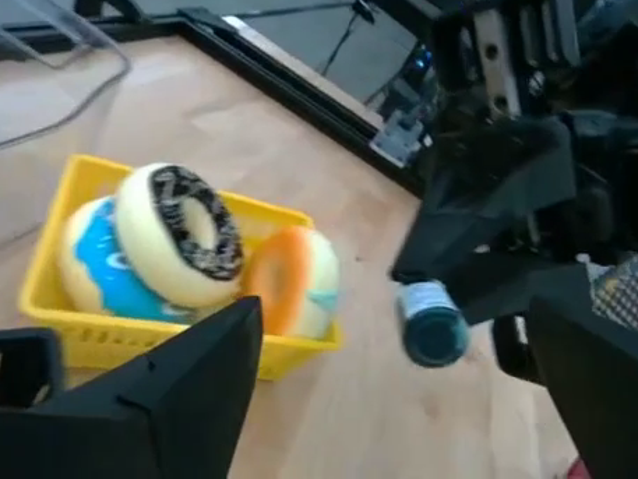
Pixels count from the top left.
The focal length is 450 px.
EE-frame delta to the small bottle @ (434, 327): right by 12 millimeters; down by 10 millimeters; forward by 9 millimeters
